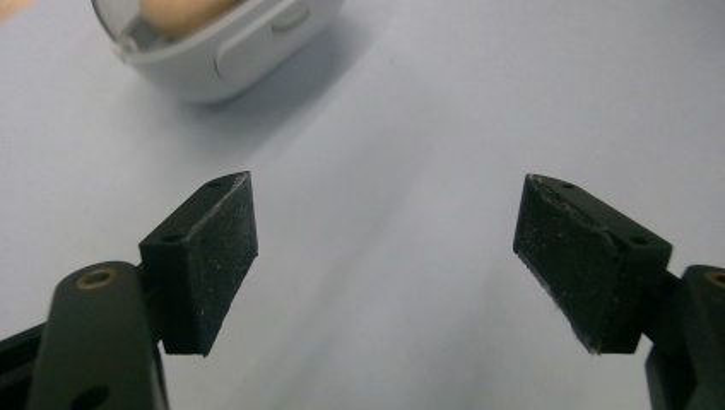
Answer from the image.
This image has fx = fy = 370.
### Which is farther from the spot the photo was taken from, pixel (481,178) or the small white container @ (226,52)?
Pixel (481,178), it's more distant.

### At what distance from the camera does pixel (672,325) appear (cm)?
Roughly 6.8 cm from the viewpoint.

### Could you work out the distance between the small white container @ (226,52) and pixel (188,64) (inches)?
~0.7 in

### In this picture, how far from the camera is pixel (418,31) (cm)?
Roughly 23.5 cm from the viewpoint.

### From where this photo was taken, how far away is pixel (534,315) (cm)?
I'd say 18.1 cm.

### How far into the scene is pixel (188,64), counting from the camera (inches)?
The depth is 6.3 in.

